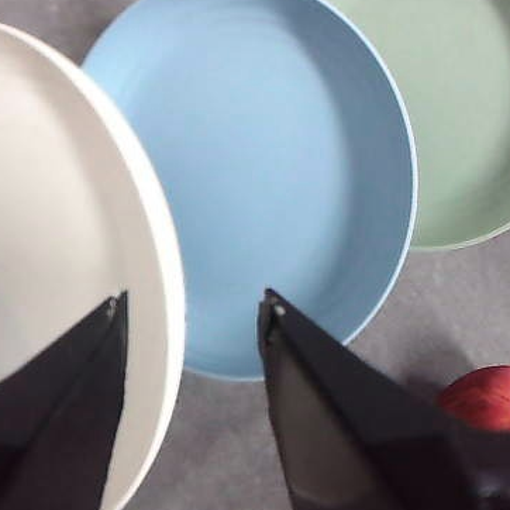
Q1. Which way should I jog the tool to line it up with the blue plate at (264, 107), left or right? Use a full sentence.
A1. To bring the tool in line with the blue plate at (264, 107), nudge it right.

